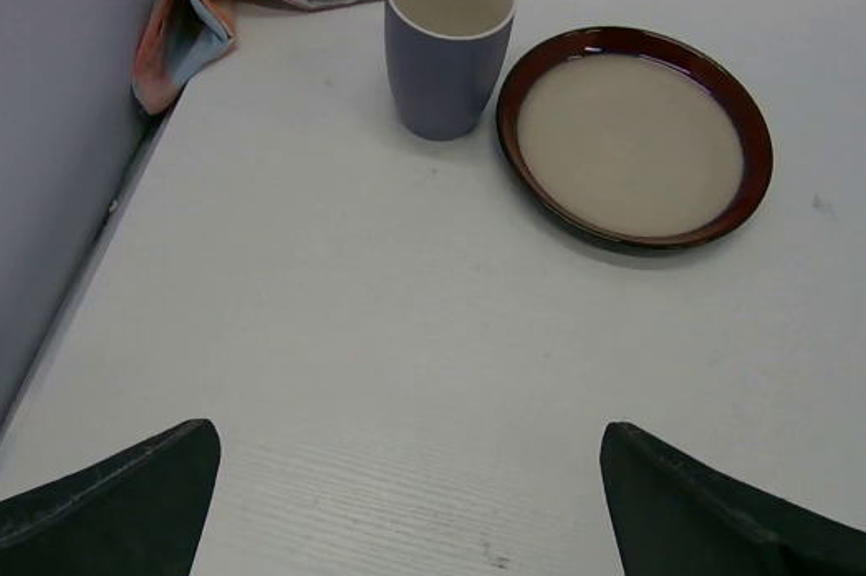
Moving straight along its axis, the tool tip reaches the level of the purple ceramic mug at (449, 0) after 35.7 cm.
The approach-axis offset between the TCP and the plate at (641, 143) is 34.0 cm.
Taken left-right from the claw, the purple ceramic mug at (449, 0) is located 1.4 cm to the right.
Measured sideways from the fingers, the position of the plate at (641, 143) is 15.6 cm to the right.
